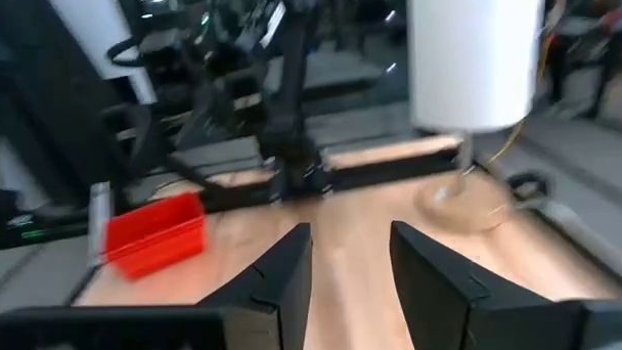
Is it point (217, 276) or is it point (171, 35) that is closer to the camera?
point (171, 35)

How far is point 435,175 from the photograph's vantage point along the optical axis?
2.261 ft

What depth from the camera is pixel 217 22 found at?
37.2cm

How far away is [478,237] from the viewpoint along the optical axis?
0.502 m

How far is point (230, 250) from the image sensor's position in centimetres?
57.3

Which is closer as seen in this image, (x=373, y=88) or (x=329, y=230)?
(x=329, y=230)

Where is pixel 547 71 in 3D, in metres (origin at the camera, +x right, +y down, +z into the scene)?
(2.289, -1.004, 3.111)

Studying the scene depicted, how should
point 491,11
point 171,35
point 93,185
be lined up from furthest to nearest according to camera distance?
point 93,185 > point 491,11 > point 171,35

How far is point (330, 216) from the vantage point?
0.614 meters

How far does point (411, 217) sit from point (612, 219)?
6.500 ft

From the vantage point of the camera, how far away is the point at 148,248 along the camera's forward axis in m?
0.528

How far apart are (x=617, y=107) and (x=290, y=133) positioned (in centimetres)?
390.9

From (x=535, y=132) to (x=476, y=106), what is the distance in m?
3.072

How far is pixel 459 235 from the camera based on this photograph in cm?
51.1

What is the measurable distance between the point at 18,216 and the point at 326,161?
2.208ft

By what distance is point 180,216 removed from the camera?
24.90 inches

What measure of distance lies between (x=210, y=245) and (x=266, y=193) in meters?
0.156

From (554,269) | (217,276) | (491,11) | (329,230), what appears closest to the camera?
(491,11)

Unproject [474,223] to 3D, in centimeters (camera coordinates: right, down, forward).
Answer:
(25.5, 7.6, 50.6)

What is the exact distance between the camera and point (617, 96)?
3.275 m

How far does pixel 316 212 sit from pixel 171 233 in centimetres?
25.6

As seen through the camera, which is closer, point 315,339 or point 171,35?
point 171,35

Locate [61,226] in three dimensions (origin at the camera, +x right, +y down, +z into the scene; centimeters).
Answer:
(-53.2, 11.1, 71.9)
